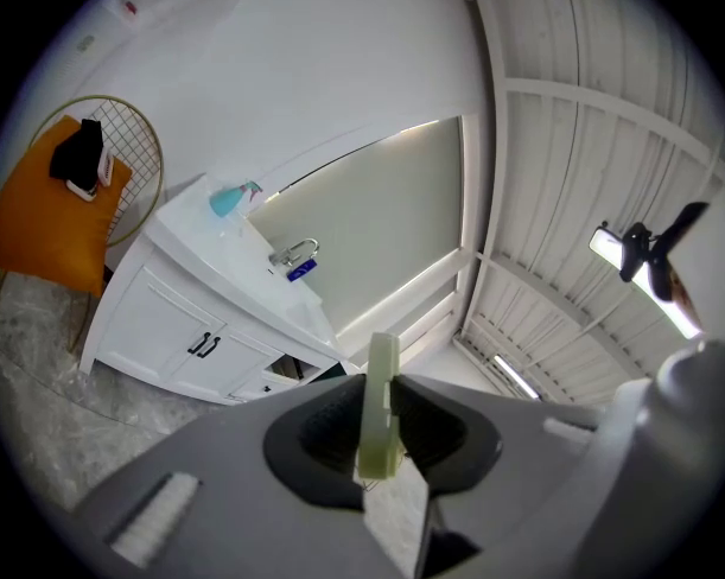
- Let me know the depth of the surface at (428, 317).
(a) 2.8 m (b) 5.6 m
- (a) 2.8 m
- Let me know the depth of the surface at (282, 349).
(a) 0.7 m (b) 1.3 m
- (a) 0.7 m
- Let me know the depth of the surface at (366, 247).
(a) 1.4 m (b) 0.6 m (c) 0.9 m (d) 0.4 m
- (a) 1.4 m
